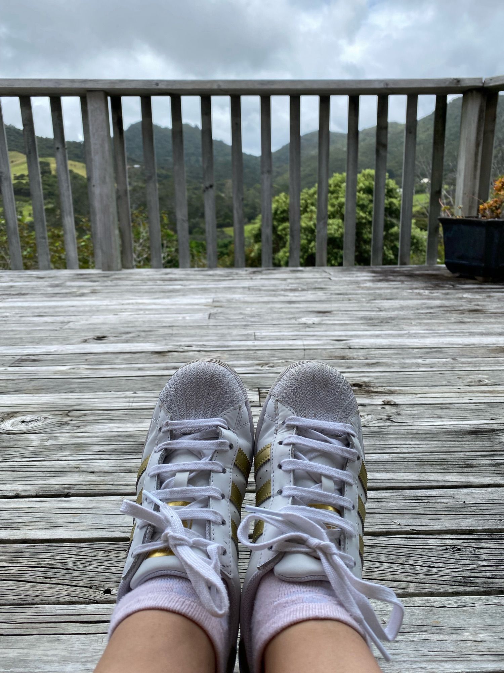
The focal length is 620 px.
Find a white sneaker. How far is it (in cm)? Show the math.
Position in the image: (313, 496)
Endpoints: (299, 364), (385, 657)
Size in pixels = √((385 − 299)² + (657 − 364)²) = 305 px
Physical size ≈ 25.2 cm
Distance from the camera = focal length × physical size ÷ size in pixels = 620 × 25.2 ÷ 305 = 51.2 cm
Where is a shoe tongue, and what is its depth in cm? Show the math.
Position in the image: (298, 558)
Endpoints: (295, 580), (326, 453)
Size in pixels = √((326 − 295)² + (580 − 453)²) = 131 px
Physical size ≈ 9.6 cm
Distance from the camera = focal length × physical size ÷ size in pixels = 620 × 9.6 ÷ 131 = 45.4 cm
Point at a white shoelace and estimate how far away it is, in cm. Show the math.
Position in the image: (316, 523)
Endpoints: (286, 420), (387, 660)
Size in pixels = √((387 − 286)² + (660 − 420)²) = 260 px
Physical size ≈ 19.8 cm
Distance from the camera = focal length × physical size ÷ size in pixels = 620 × 19.8 ÷ 260 = 47.2 cm
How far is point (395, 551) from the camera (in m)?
0.507
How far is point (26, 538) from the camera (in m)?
0.518
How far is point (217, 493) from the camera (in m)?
0.509
